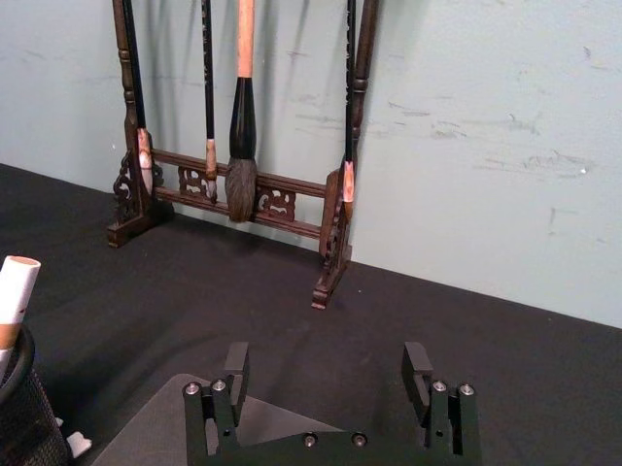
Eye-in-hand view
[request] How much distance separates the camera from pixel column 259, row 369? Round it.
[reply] 30 centimetres
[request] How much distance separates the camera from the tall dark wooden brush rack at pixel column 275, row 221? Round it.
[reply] 40 centimetres
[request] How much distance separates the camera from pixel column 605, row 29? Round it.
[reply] 28 centimetres
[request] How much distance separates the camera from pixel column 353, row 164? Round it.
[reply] 34 centimetres
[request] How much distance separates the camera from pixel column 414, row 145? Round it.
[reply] 37 centimetres
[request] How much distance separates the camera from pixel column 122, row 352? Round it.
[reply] 30 centimetres
